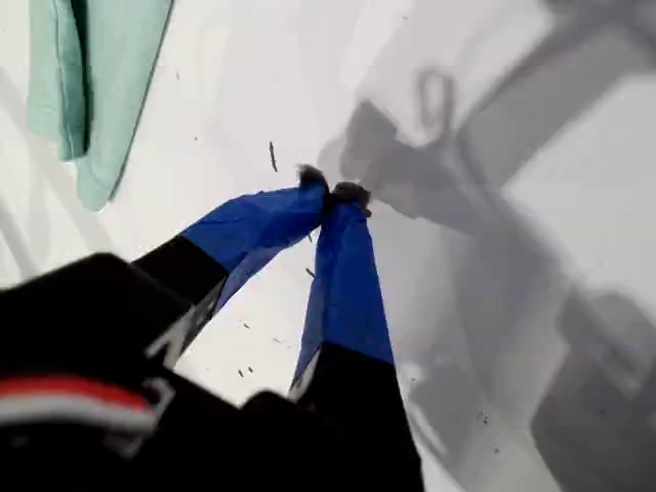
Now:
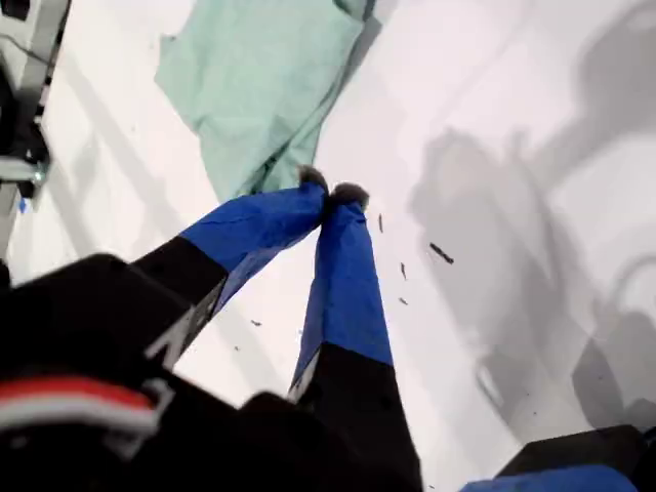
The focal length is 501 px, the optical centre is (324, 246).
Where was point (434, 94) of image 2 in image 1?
out of view
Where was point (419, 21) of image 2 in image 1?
out of view
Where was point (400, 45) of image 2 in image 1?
out of view
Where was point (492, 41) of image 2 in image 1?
out of view
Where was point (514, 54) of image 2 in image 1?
out of view
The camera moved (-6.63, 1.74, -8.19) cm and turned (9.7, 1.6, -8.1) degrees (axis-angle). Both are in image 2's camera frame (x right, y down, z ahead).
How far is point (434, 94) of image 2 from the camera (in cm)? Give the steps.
In image 1: out of view, so can't triangulate
Depth by eye ~ 26.1 cm
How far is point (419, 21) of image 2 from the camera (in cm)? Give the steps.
In image 1: out of view, so can't triangulate
Depth by eye ~ 26.5 cm
